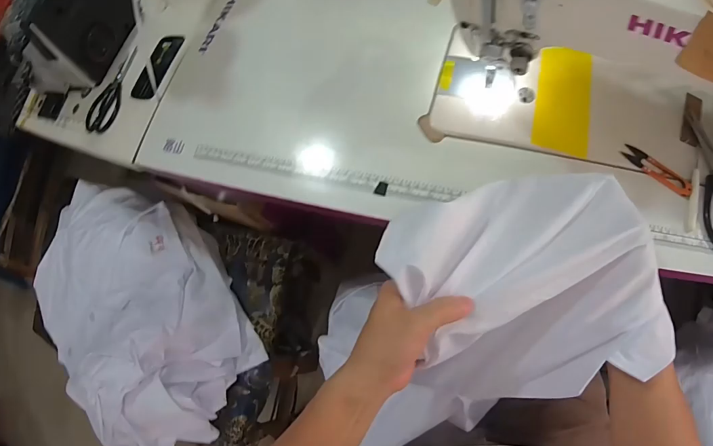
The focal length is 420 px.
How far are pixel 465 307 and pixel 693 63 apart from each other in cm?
29.9

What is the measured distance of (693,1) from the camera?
0.22 metres

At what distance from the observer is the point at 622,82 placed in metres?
0.44

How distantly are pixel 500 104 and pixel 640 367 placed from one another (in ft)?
1.13

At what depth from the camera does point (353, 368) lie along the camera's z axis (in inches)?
14.29

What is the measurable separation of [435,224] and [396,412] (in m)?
0.29

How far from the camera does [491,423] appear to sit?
1.790ft

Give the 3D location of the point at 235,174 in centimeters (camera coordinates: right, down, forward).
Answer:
(-16.9, -6.3, 55.7)

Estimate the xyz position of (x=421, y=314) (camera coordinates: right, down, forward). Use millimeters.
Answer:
(54, 79, 352)

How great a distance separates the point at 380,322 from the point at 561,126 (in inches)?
12.19

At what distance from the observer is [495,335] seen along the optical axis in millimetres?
417

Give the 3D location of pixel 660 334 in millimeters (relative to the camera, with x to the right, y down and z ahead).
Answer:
(288, 118, 317)

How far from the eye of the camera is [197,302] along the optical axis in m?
0.76

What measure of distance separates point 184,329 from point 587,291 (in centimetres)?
67.5

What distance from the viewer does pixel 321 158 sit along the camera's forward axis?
1.712 feet

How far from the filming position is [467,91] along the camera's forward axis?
0.49 m

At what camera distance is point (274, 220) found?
82.5 cm
